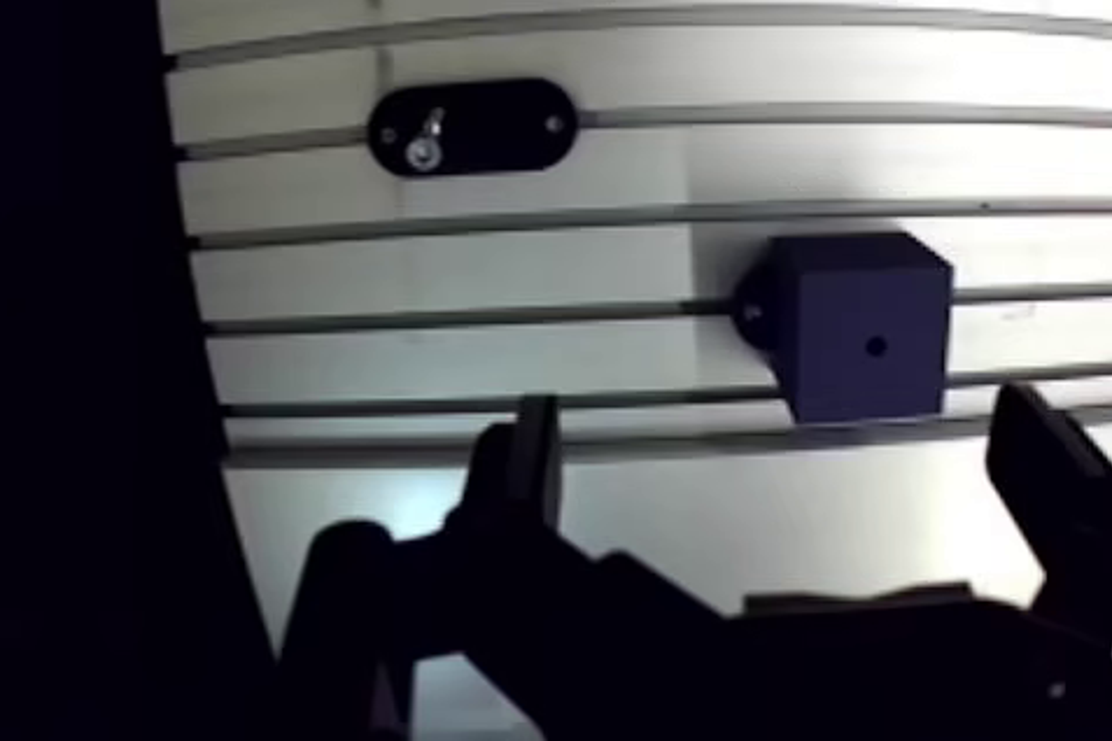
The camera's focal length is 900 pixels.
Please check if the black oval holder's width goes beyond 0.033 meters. yep
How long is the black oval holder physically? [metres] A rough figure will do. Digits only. 0.11
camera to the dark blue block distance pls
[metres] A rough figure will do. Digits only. 0.40
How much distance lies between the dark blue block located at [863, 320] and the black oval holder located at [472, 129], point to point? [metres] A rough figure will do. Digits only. 0.21
